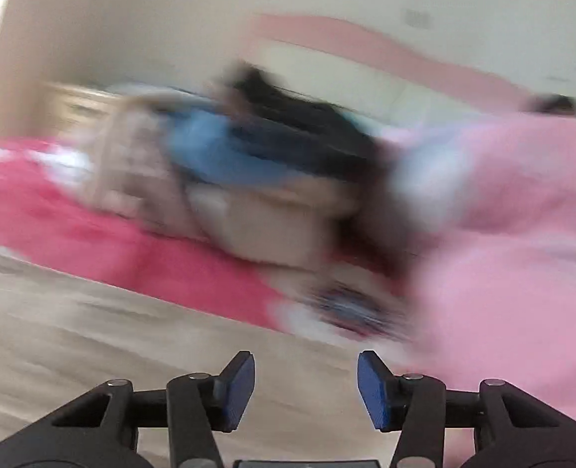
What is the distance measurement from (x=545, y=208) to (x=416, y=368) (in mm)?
224

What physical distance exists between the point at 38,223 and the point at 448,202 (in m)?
0.518

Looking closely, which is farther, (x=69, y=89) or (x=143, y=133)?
(x=69, y=89)

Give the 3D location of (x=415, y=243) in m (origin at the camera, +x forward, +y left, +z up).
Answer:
(0.489, -0.173, -0.011)

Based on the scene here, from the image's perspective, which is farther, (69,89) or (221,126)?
(69,89)

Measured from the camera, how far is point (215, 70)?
1.528 m

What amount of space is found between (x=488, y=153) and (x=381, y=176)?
0.202 metres

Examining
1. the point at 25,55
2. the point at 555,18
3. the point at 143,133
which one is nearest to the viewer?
the point at 143,133

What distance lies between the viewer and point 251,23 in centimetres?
140.0

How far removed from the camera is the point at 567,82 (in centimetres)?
106.5

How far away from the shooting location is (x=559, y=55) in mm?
1051

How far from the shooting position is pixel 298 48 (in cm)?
133.9

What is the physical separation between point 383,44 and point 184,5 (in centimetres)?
95.5

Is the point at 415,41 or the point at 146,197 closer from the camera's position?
the point at 146,197

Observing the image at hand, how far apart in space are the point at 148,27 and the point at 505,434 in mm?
2007

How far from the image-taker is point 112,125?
0.485 meters

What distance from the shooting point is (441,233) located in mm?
430

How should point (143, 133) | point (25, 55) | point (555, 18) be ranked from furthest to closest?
point (25, 55)
point (555, 18)
point (143, 133)

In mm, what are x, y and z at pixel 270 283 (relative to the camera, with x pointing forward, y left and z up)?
(440, 21, -58)

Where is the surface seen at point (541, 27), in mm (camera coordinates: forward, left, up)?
(1050, -964, 847)

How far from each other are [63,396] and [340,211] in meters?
0.426

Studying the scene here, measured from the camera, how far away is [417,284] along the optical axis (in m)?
0.466

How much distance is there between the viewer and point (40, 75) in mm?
1361
